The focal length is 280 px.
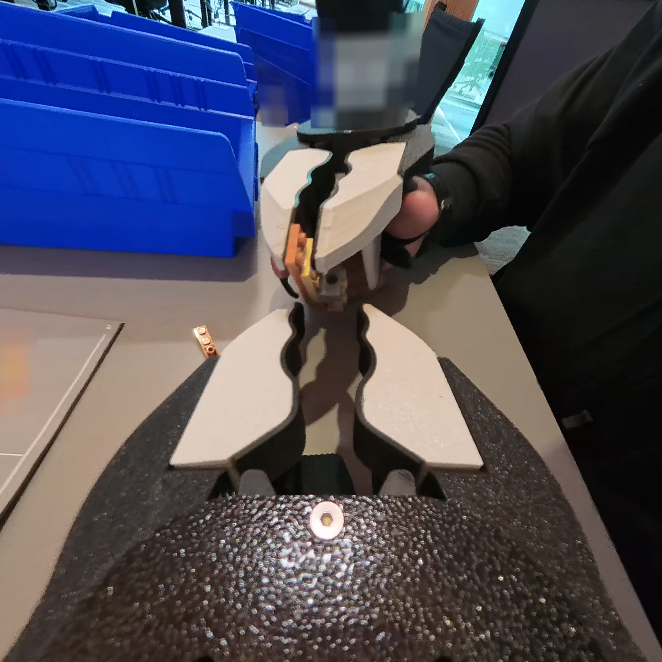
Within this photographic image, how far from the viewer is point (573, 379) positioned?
226 millimetres

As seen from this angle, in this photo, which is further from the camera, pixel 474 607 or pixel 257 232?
pixel 257 232

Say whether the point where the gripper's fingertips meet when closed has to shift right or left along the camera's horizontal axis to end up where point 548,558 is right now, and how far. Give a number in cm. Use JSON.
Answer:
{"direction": "right", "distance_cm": 3.8}

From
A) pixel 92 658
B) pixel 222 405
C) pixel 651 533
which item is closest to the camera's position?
pixel 92 658

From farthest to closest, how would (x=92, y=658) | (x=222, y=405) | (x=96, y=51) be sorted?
(x=96, y=51) → (x=222, y=405) → (x=92, y=658)

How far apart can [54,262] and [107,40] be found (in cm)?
23.1

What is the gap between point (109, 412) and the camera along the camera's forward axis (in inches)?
6.15

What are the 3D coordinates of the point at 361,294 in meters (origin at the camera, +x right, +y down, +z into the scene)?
(0.027, -0.032, 0.243)

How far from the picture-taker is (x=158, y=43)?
271 mm

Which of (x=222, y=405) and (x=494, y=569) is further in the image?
(x=222, y=405)

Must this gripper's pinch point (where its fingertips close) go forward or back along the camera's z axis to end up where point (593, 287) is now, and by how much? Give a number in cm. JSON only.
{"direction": "forward", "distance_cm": 8.2}

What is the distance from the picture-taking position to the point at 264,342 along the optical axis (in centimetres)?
9.9

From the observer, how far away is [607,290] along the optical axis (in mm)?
214

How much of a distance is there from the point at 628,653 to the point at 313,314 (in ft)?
0.68

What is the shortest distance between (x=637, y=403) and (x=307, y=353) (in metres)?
0.23

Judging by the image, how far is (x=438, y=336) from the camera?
0.793 ft

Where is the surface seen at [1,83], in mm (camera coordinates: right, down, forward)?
(-325, -243, 273)

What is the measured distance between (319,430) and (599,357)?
0.22 m

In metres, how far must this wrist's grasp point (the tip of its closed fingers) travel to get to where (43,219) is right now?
0.22

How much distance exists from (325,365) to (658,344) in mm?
219

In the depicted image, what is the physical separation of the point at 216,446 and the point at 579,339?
0.29 meters

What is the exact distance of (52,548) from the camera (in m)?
0.12

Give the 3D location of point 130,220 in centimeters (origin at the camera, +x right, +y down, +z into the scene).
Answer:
(-14.8, -8.2, 20.6)

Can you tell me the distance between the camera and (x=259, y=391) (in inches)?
3.13

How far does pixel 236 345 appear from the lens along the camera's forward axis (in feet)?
0.32

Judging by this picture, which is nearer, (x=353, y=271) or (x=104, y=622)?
(x=104, y=622)

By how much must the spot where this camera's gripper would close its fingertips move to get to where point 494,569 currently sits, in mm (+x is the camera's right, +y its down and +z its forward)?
(26, 49, -99)
